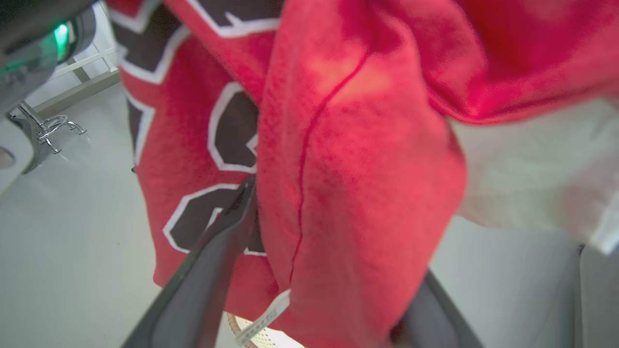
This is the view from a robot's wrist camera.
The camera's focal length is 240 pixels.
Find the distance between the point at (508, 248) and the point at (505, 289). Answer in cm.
In the real scene, the point at (508, 248) and the point at (505, 289) are separated by 10.7 cm, point to point.
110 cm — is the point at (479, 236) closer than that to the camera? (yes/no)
yes
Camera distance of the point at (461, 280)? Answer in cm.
The z-distance from the camera to the point at (461, 280) is 50.7 cm.
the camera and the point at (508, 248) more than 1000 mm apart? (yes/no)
no
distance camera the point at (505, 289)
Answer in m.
Relative to the camera, the point at (505, 289) sits at a depth of 0.479 m.
